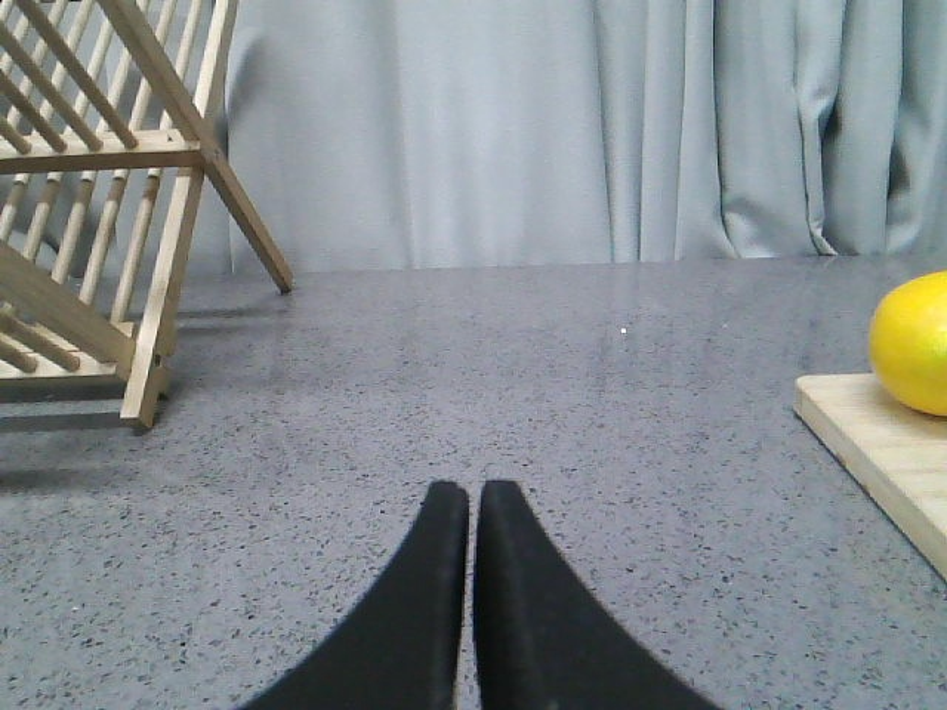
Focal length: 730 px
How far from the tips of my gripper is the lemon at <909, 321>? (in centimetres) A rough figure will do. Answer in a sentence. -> The gap is 27 centimeters.
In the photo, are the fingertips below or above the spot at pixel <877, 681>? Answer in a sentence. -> In the photo, the fingertips are above the spot at pixel <877, 681>.
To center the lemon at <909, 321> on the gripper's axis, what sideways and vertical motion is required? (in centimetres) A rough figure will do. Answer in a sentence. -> You'd move 19 centimeters to the right and 4 centimeters down.
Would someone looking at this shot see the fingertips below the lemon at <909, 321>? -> Yes.
